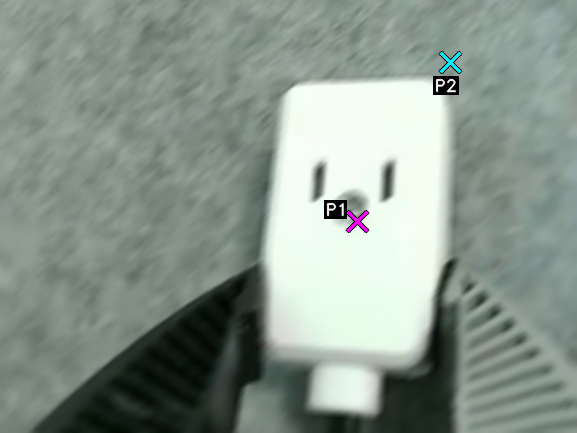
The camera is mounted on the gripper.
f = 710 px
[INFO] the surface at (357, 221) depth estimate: 121 mm
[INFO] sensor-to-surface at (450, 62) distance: 138 mm
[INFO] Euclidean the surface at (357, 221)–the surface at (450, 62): 41 mm
